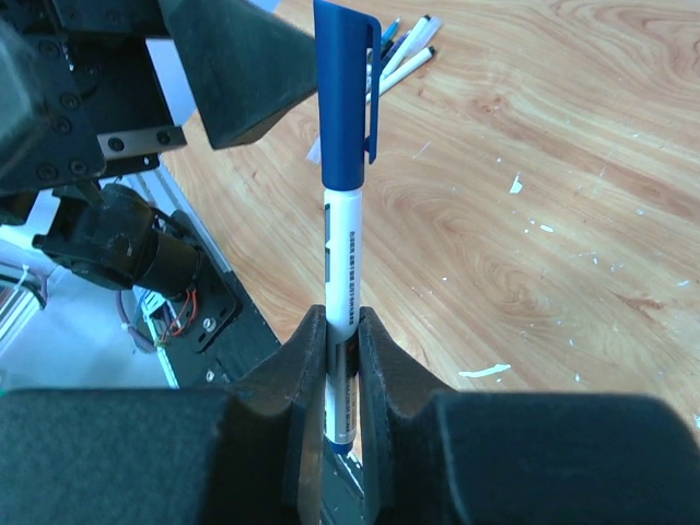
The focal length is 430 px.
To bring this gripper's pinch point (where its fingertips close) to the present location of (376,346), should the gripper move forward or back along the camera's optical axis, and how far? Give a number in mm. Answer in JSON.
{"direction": "back", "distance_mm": 43}

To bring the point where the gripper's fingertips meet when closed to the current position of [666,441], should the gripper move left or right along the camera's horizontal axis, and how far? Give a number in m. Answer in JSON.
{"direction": "right", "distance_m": 0.031}

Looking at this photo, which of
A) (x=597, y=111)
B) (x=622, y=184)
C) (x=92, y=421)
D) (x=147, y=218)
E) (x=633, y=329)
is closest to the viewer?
(x=92, y=421)

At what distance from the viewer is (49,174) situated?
0.14 metres

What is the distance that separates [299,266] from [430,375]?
0.32 meters

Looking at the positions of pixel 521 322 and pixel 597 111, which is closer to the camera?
pixel 521 322

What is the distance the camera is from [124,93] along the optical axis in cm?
17.6

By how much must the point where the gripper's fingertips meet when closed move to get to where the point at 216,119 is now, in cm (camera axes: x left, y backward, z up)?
(4.6, -2.1, 7.6)

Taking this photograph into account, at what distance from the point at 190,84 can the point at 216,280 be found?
0.30 meters

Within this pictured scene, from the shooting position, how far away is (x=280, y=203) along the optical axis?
1.477 ft

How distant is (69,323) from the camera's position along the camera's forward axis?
0.60 m

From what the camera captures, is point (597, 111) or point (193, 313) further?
point (193, 313)

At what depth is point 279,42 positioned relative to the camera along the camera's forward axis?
0.445 feet

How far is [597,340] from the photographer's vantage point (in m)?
0.25

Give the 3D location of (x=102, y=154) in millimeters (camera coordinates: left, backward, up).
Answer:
(90, -155, 39)

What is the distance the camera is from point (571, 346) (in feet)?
0.85

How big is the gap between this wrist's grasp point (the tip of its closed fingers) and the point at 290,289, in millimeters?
255

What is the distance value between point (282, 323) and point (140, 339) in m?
0.21

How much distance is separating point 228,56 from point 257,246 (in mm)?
303

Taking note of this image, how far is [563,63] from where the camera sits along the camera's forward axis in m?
0.33

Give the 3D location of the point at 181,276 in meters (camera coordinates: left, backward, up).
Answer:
(0.174, -0.446, -0.017)

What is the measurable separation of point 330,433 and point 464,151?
270 mm

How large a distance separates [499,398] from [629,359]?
25.8 cm

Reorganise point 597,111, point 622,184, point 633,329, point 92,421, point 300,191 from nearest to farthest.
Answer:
point 92,421
point 633,329
point 622,184
point 597,111
point 300,191

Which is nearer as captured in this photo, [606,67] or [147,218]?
[606,67]

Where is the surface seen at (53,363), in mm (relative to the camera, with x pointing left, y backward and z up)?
(411, -588, -145)

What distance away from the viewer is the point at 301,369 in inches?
3.58
